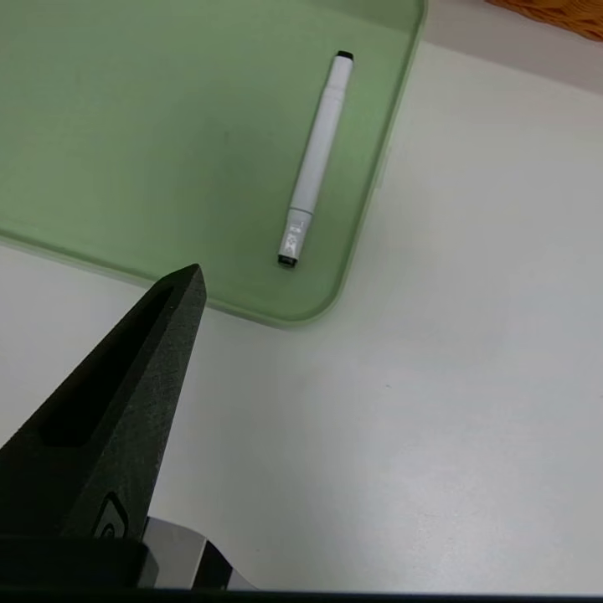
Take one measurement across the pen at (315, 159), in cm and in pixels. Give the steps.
True size ≈ 15.4 cm
Edge pixels: (286, 266), (345, 51)
Size in the image = √((345 − 286)² + (266 − 51)²) = 223 px
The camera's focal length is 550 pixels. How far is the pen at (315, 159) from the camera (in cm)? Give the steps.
Depth = focal length × true size ÷ size in the image = 550 × 15.4 ÷ 223 = 38.0 cm
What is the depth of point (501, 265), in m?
0.375
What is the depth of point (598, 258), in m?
0.378
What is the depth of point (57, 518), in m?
0.061
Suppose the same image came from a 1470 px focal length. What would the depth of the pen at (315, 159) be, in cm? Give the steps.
Depth = focal length × true size ÷ size in the image = 1470 × 15.4 ÷ 223 = 101.5 cm
